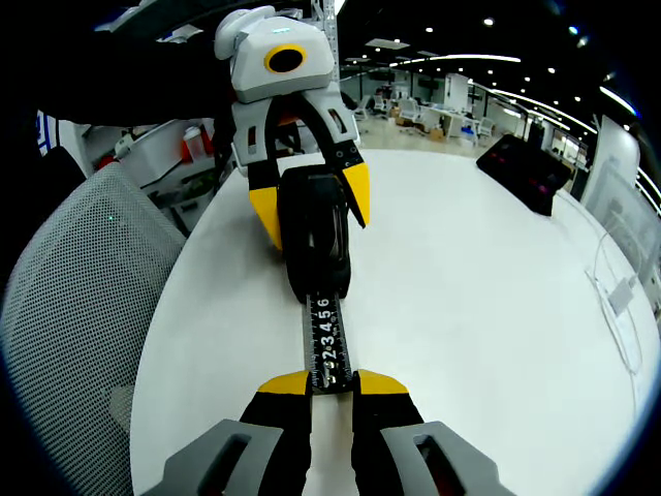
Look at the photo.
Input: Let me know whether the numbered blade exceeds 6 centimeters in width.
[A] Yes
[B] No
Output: B
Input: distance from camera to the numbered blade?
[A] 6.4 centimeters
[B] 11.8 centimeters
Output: B
